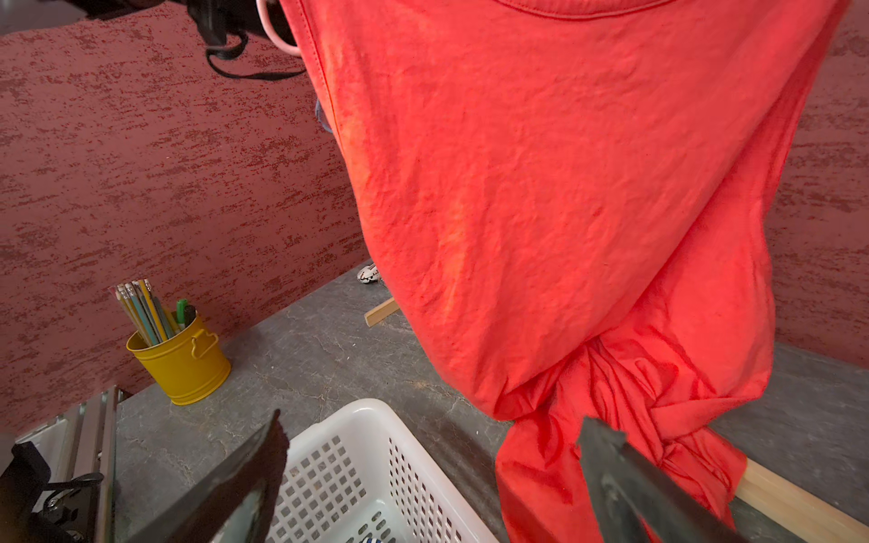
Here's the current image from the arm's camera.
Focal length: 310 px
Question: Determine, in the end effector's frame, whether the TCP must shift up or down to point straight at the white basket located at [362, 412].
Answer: down

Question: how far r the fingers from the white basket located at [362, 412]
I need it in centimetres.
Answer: 23.8 centimetres

